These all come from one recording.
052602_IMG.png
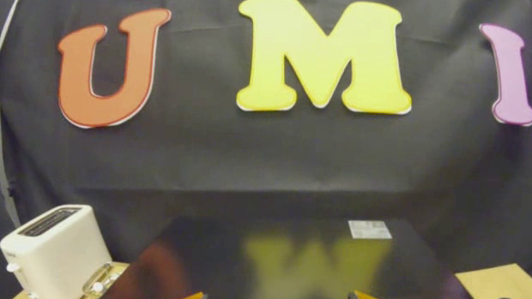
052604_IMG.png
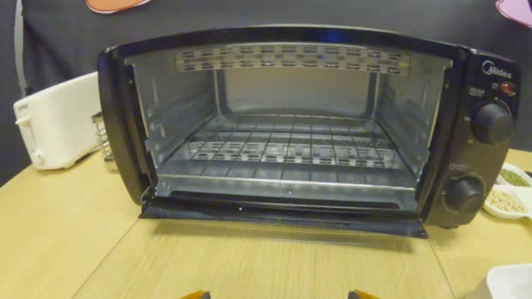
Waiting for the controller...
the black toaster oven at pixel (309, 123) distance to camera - 16 inches
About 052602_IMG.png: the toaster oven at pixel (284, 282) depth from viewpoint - 8 inches
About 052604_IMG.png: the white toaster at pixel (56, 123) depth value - 15 inches
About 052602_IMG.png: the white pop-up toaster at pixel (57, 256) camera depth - 13 inches
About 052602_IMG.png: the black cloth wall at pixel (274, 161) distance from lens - 21 inches
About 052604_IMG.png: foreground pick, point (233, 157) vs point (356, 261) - point (356, 261)
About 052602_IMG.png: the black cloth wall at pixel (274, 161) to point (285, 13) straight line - 15 inches
